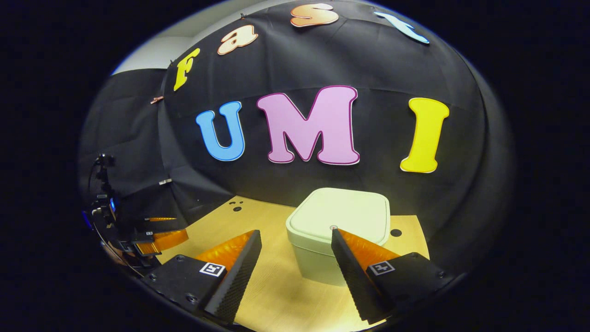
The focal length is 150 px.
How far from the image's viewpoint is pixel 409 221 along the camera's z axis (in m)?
0.50

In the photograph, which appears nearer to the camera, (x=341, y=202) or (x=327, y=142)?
(x=341, y=202)

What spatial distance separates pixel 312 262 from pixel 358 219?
0.14 metres

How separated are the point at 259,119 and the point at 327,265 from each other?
1.829 ft

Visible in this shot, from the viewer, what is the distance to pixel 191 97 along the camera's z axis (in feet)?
1.70

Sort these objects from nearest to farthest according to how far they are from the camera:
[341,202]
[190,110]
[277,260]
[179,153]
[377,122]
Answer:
1. [341,202]
2. [377,122]
3. [277,260]
4. [190,110]
5. [179,153]

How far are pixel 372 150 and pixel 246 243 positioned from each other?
1.501 ft

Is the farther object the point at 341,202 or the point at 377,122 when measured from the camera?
the point at 377,122

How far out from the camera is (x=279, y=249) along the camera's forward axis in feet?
1.57

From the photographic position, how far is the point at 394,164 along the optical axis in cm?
42.2

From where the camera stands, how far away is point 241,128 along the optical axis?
0.56 metres

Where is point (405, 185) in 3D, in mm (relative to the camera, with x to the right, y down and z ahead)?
(414, 63, 441)

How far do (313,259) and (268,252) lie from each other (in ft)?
0.96

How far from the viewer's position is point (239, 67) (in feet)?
1.38

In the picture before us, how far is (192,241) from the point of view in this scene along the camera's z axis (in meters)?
0.49

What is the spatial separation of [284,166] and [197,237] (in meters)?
0.58

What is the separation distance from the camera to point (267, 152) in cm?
58.7

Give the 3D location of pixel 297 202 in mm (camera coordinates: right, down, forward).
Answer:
(9, 181, 716)

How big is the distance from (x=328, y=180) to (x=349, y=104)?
0.33 meters

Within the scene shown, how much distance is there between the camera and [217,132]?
0.61 m

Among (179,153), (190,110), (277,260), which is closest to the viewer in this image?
(277,260)

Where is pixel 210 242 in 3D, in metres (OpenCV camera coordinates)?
(-0.376, 0.364, 0.498)

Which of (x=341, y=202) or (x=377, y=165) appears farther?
(x=377, y=165)
